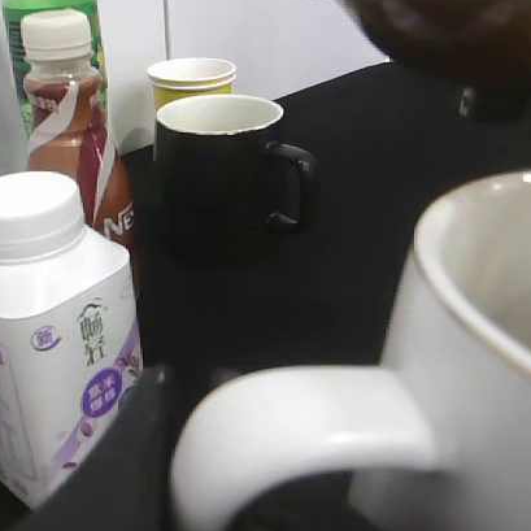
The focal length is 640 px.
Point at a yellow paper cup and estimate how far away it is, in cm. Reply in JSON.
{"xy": [191, 79], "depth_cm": 48.8}
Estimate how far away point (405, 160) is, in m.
0.52
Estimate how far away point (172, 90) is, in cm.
49.1
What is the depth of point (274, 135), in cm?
38.0
